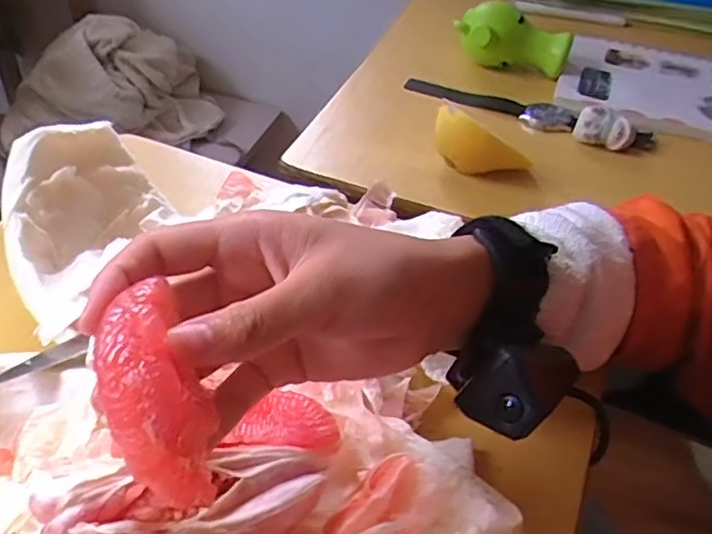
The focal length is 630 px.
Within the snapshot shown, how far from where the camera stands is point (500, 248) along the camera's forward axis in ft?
0.850

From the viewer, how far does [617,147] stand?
52.3cm

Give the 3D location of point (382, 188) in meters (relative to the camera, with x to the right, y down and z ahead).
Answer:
(0.019, -0.056, 0.449)

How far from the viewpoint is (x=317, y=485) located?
25.7 cm

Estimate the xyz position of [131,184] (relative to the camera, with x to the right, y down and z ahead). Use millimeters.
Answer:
(-139, -51, 391)

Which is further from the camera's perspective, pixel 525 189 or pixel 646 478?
pixel 646 478

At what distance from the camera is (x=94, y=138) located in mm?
375

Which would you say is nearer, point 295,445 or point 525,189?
point 295,445

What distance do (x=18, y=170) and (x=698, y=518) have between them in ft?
3.937

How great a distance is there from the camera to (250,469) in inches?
10.02

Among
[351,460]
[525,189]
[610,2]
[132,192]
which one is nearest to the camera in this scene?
[351,460]

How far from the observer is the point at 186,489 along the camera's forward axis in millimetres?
191

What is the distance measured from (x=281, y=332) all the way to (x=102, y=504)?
0.279 feet

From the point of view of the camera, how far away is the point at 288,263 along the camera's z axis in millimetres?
229

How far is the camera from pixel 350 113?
557 millimetres

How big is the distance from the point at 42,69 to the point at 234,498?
3.220ft

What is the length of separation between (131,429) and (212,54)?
3.952 feet

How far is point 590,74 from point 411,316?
1.499 ft

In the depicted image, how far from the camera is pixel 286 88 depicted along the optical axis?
4.314ft

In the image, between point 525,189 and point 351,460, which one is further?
point 525,189

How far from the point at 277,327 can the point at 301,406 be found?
0.083 meters

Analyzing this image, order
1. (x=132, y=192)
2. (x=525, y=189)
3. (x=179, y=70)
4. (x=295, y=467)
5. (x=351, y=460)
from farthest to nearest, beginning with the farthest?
(x=179, y=70), (x=525, y=189), (x=132, y=192), (x=351, y=460), (x=295, y=467)

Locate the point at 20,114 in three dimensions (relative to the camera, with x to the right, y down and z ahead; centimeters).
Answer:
(-55.1, -25.0, 103.5)
